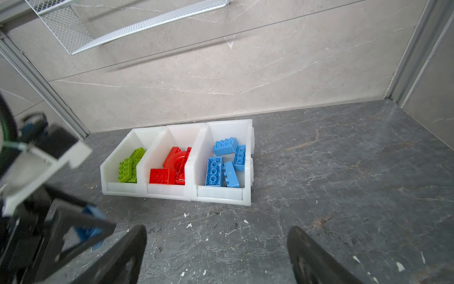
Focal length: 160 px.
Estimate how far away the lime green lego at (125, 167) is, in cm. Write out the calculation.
Real span ≈ 6.3 cm
Opposite edges: (124, 182), (126, 158)
Span in pixels = √((126 - 124)² + (182 - 158)²) = 24 px
Depth = focal length × real span / span in pixels = 160 × 6.3 / 24 = 42.0 cm
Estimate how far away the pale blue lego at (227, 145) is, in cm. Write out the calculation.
Real span ≈ 6.4 cm
Opposite edges: (213, 149), (238, 143)
Span in pixels = √((238 - 213)² + (149 - 143)²) = 26 px
Depth = focal length × real span / span in pixels = 160 × 6.4 / 26 = 39.4 cm
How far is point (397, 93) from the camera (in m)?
0.444
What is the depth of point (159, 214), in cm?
34.8
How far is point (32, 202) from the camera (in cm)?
17.8
